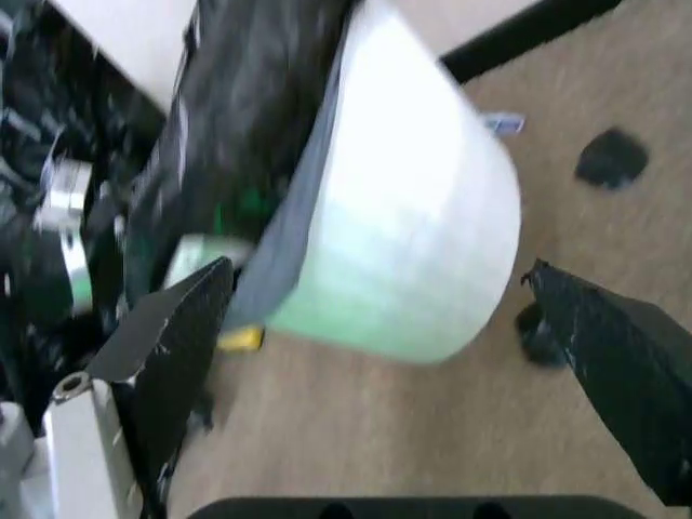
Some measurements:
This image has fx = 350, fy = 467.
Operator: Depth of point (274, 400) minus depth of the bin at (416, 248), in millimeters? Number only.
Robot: 349
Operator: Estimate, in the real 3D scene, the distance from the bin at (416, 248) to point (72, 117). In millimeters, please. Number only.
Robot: 788
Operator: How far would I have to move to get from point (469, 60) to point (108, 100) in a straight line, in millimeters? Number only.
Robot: 697
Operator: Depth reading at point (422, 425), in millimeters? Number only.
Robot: 424
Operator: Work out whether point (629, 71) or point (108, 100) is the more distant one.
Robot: point (108, 100)
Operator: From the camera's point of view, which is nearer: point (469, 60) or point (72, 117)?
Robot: point (469, 60)
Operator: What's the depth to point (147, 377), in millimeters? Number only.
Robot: 74
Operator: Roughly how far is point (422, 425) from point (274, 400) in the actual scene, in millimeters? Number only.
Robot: 275
